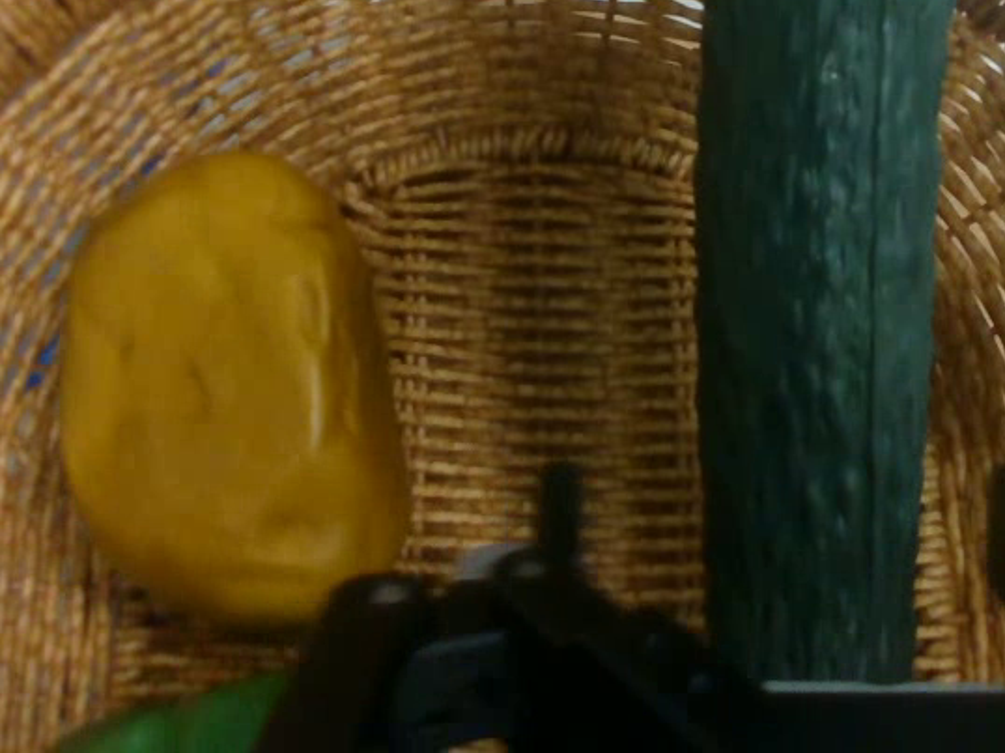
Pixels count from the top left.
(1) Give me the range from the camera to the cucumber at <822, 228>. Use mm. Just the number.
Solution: 171
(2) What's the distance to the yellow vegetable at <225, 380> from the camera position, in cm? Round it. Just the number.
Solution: 20
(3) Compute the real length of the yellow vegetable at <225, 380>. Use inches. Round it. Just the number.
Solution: 3
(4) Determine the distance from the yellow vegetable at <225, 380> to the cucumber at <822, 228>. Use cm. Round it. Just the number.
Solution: 11
